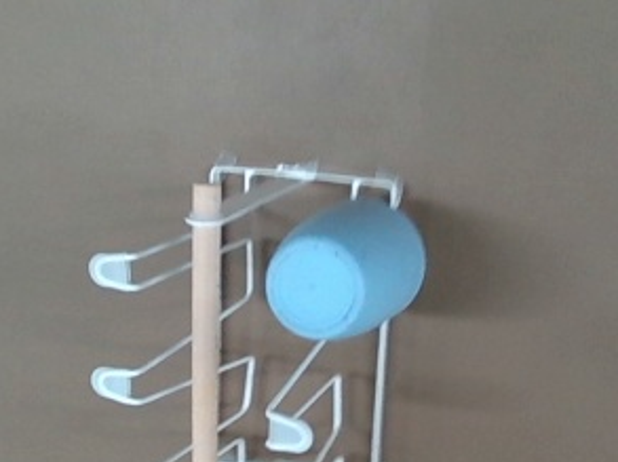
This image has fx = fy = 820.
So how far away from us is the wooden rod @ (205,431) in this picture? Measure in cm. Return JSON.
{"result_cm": 43.6}

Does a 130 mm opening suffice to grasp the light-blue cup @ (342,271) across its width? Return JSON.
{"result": true}

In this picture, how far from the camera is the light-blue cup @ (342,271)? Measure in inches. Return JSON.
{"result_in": 16.0}

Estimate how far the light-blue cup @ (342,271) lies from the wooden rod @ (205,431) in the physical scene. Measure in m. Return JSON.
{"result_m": 0.115}

